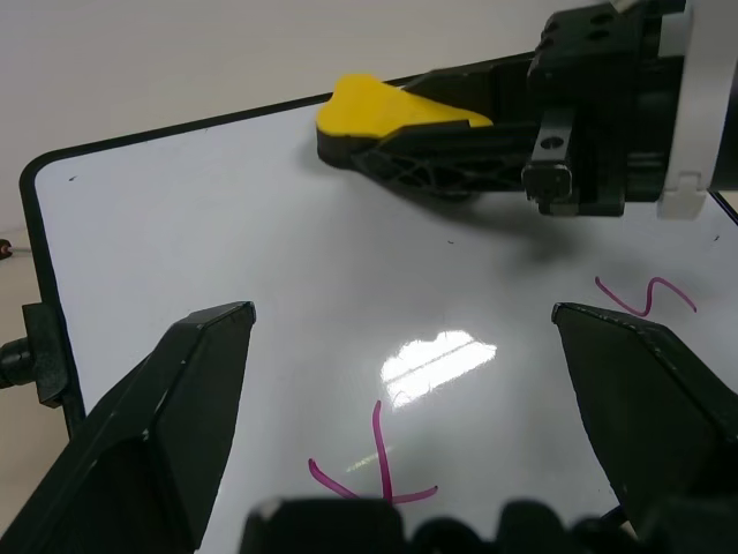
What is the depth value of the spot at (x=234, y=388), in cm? Depth: 9.0 cm.
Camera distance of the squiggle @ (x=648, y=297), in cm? Its depth is about 19.4 cm.
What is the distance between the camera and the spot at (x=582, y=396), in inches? I'd say 3.7 in.
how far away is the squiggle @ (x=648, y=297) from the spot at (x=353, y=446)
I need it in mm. Around 142 mm.
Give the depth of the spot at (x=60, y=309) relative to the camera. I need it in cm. The camera is 14.9 cm from the spot at (x=60, y=309).
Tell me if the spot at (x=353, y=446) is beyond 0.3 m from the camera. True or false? False
